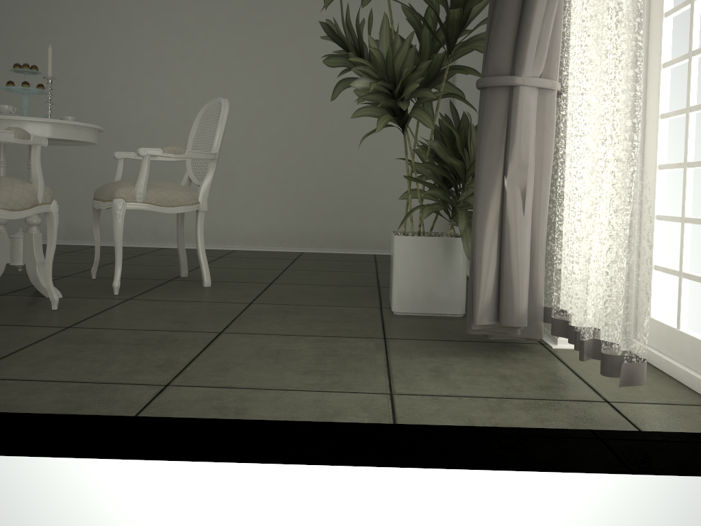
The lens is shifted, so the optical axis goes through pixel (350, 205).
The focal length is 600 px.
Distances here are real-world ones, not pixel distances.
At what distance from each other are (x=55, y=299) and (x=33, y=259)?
0.43m

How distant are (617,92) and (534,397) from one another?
2.75 feet

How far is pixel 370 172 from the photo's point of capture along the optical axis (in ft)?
17.1

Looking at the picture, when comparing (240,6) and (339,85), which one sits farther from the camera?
(240,6)

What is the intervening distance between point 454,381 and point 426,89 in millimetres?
1269

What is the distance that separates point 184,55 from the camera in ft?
17.2

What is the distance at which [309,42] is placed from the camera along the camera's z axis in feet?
17.0

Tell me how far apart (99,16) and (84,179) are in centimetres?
142

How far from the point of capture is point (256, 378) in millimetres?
1748

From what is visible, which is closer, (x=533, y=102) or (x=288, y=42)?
(x=533, y=102)

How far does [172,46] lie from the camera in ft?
17.2

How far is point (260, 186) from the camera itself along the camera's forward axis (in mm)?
5241

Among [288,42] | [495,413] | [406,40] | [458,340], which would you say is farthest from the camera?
[288,42]

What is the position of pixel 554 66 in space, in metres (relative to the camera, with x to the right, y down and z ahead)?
(0.69, -0.47, 2.04)

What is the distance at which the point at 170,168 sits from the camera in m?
5.26

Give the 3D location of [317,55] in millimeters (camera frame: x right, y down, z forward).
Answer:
(-285, -1289, 5194)

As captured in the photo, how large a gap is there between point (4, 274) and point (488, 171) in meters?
2.95

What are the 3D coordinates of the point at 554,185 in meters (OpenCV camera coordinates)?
(0.72, -0.07, 2.12)

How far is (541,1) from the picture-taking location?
1.83 meters

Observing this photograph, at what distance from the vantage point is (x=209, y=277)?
331cm

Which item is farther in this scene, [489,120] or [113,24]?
[113,24]

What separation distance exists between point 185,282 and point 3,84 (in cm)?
317

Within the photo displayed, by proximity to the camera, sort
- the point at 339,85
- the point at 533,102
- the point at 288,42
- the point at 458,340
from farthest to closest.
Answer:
the point at 288,42, the point at 339,85, the point at 458,340, the point at 533,102
